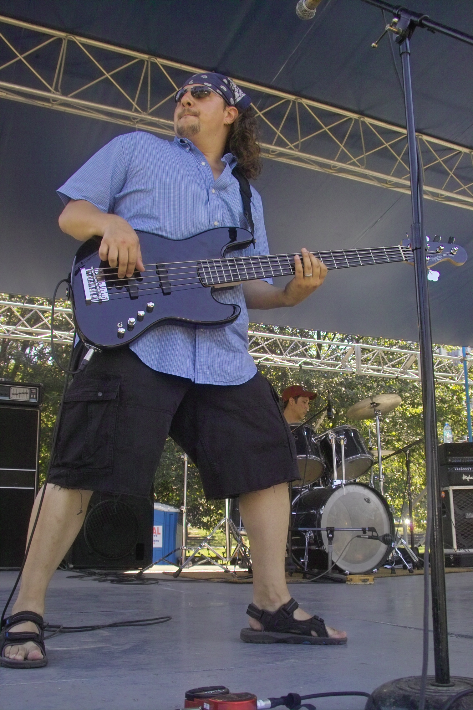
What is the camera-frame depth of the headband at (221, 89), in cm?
213.8
